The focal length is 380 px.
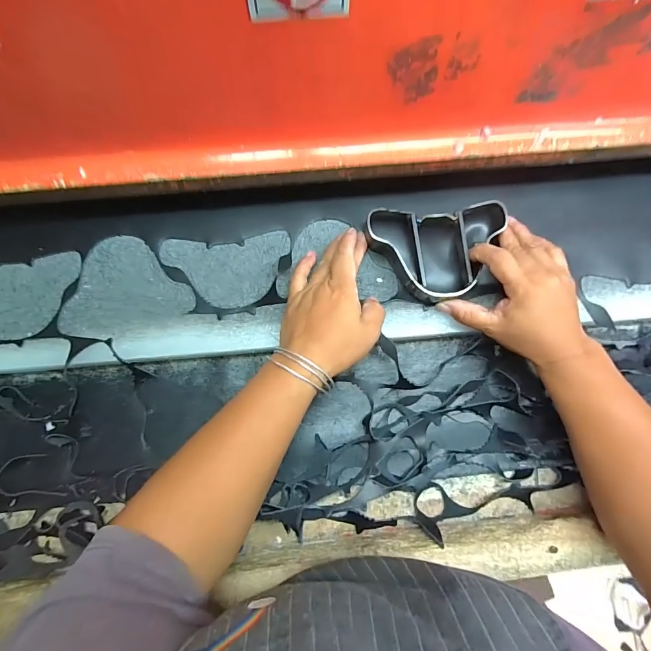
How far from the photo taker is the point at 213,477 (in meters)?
0.280

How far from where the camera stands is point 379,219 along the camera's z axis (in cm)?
40.9

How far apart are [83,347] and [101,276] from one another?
76 millimetres

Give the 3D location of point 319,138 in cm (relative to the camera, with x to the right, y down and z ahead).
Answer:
(-0.6, -16.8, 34.5)

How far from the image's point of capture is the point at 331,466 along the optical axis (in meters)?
0.388

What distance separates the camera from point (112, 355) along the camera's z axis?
0.388 m

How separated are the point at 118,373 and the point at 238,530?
0.763 feet

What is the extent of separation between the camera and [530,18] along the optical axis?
0.253m

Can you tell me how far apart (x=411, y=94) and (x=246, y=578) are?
1.403ft

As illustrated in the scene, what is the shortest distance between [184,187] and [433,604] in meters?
0.378

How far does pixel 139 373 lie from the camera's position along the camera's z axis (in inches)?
16.21

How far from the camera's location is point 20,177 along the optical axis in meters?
0.351

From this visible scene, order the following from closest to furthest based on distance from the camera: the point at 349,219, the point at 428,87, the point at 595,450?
the point at 428,87 → the point at 595,450 → the point at 349,219

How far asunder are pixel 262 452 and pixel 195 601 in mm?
108

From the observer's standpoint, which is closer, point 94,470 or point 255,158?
point 255,158

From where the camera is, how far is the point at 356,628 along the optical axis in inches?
8.28

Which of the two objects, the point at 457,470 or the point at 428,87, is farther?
the point at 457,470

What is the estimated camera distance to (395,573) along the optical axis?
0.872 feet

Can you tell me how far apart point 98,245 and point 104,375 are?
0.456 ft

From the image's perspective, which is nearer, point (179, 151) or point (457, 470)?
point (179, 151)

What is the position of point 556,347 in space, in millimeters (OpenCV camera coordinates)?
(214, 21, 355)

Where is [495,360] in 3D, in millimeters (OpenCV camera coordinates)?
(190, 39, 430)

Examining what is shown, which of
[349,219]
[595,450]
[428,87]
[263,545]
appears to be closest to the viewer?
[428,87]
